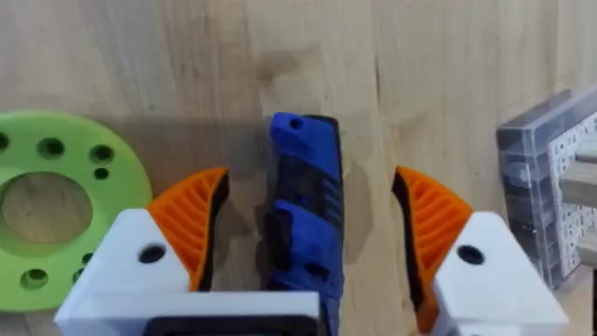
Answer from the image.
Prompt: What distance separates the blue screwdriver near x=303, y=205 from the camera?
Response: roughly 19.2 cm

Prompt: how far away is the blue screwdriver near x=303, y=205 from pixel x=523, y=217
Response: roughly 25.3 cm

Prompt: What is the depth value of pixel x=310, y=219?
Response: roughly 19.2 cm

